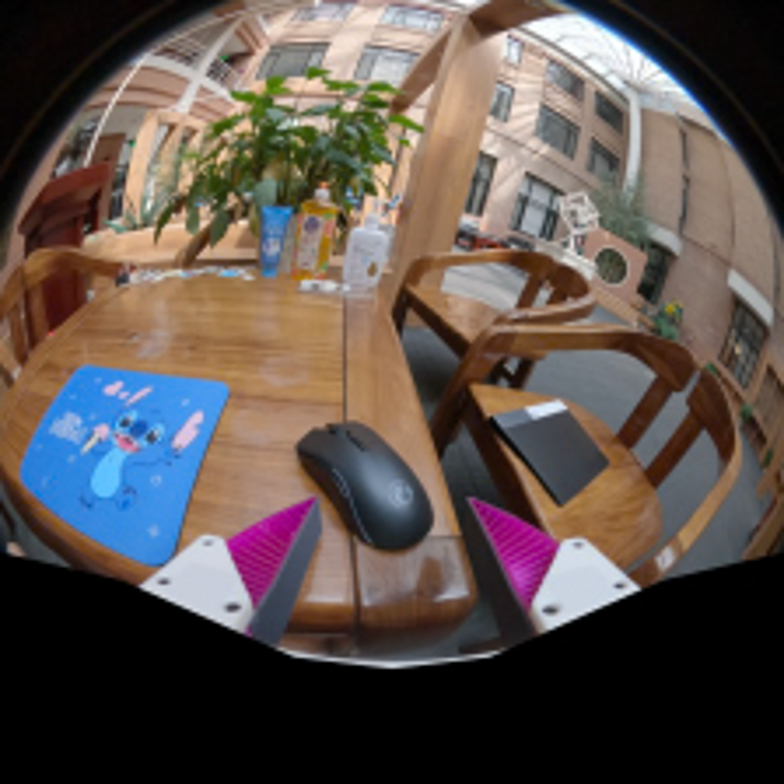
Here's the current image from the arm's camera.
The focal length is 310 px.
Prompt: Drawing a vertical divider line midway between the dark notebook and the dark mouse, which side of it is the dark notebook on, left or right?
Response: right

Prompt: In standard image pixel coordinates, would the check x(the dark mouse) < x(the dark notebook) pass?
Response: yes

Prompt: Subtracting the camera distance of the dark notebook from that of the dark mouse, is the result negative or positive?
Response: negative

